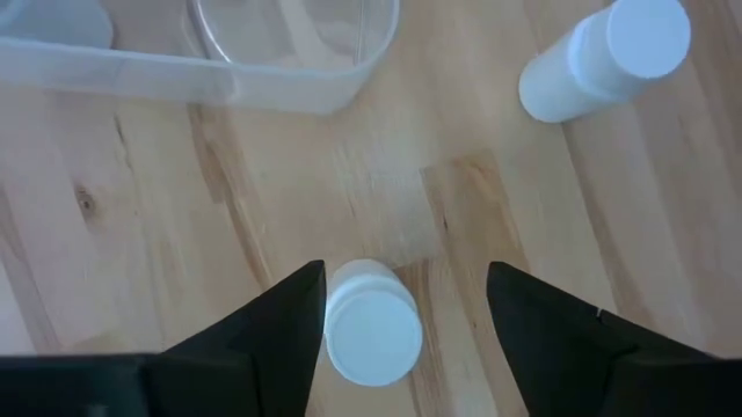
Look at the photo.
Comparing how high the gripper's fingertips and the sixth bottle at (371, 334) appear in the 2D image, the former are higher.
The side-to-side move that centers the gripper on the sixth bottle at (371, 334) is 0.01 m left.
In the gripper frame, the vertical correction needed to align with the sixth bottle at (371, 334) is 0.05 m down.
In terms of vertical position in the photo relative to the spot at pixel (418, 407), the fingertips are further up.
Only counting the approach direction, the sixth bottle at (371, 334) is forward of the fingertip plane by 0.03 m.
